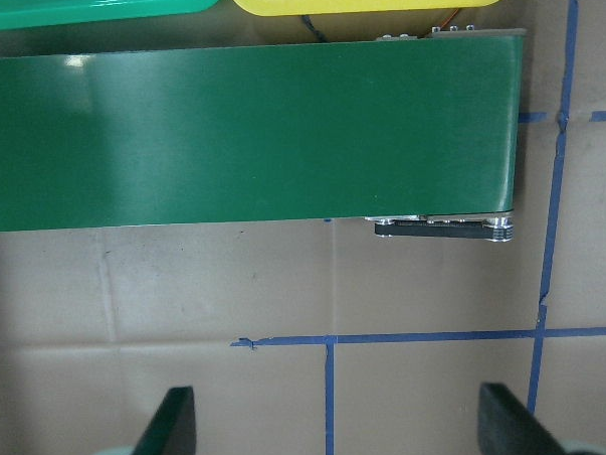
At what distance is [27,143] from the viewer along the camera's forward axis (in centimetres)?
39.9

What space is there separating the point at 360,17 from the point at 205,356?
0.397m

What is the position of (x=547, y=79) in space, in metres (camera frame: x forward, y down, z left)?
(0.459, -0.147, -0.243)

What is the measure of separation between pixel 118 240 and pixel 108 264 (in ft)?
0.100

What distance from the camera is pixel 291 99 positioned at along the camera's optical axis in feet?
1.287

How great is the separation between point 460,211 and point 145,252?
32.6 cm

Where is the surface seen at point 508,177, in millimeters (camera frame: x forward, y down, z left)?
(410, -44, -181)

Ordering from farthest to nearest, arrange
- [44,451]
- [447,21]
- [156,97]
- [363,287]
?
[44,451] > [363,287] > [447,21] > [156,97]

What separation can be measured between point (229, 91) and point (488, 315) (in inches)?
14.55

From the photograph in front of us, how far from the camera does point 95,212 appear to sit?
0.415m

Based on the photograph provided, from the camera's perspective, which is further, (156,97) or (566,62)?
(566,62)

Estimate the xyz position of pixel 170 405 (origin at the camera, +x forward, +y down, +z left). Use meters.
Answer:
(0.131, 0.050, 0.037)

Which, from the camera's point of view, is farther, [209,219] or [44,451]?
[44,451]

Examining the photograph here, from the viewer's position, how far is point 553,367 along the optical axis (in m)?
0.541

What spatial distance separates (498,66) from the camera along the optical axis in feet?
1.270

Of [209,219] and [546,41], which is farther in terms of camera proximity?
[546,41]

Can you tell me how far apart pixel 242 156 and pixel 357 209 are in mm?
112

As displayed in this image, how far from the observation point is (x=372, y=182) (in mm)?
410

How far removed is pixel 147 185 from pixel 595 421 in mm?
581

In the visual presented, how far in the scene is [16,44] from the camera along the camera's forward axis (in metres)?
0.444

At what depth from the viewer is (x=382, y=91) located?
1.283 feet

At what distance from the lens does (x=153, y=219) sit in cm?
41.7

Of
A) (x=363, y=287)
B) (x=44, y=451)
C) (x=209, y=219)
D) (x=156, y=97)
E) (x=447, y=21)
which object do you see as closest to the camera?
(x=156, y=97)
